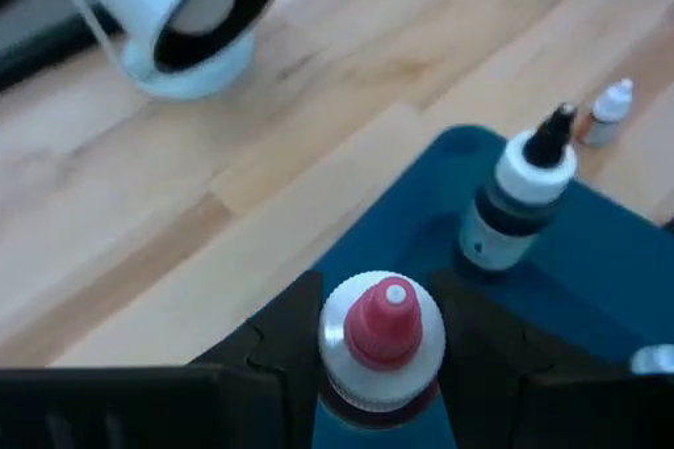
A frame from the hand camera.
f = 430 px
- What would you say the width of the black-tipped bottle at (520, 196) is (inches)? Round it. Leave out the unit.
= 1
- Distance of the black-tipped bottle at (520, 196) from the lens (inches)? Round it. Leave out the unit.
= 7
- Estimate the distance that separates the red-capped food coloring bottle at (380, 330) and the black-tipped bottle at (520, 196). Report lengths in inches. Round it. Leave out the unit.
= 5
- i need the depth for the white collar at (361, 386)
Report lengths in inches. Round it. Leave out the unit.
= 3
